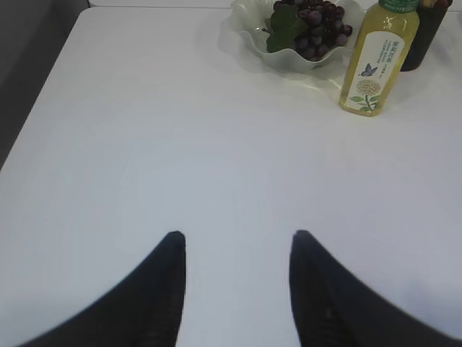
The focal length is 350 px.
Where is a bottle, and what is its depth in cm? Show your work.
Location: (390, 24)
Edges: (355, 45), (402, 62)
Size in the image = sqrt((402 - 355)^2 + (62 - 45)^2) = 50 px
Physical size: about 5.9 cm
Depth = focal length * physical size / size in the image = 350 * 5.9 / 50 = 41.3 cm
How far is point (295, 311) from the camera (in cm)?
11.1
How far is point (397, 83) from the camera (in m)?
0.537
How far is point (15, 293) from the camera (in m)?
0.339
